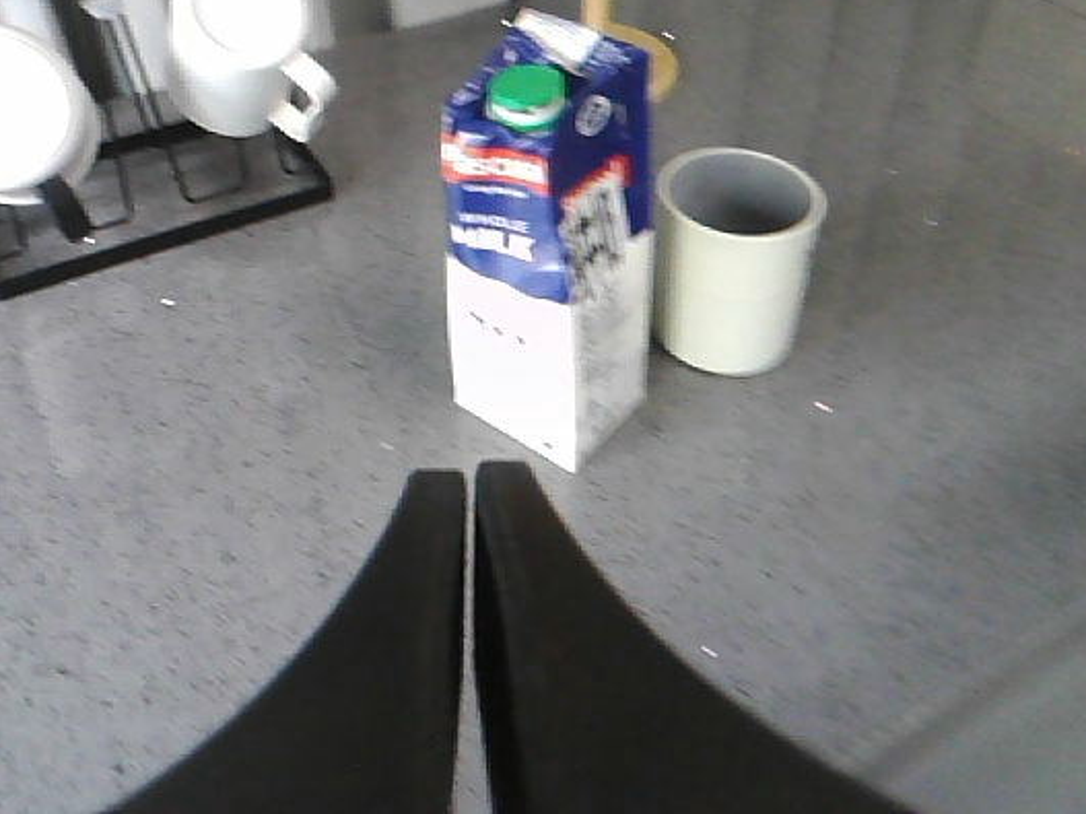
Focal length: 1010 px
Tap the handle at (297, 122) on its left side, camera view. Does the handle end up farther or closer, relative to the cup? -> closer
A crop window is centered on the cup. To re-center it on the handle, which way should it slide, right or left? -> left
